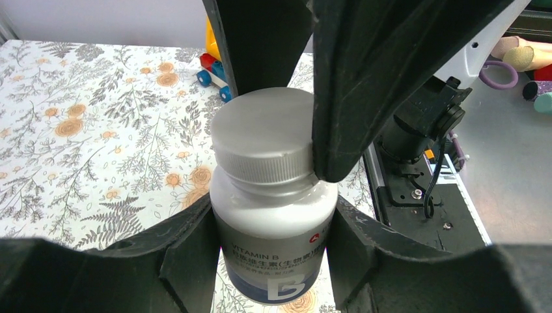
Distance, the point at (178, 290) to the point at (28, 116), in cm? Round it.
55 cm.

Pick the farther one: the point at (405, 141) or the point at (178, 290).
The point at (405, 141).

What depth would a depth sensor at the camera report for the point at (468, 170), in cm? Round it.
43 cm.

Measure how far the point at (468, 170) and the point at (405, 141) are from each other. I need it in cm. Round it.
13 cm.

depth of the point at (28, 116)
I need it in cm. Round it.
46 cm.

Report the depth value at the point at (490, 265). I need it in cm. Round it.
4 cm.

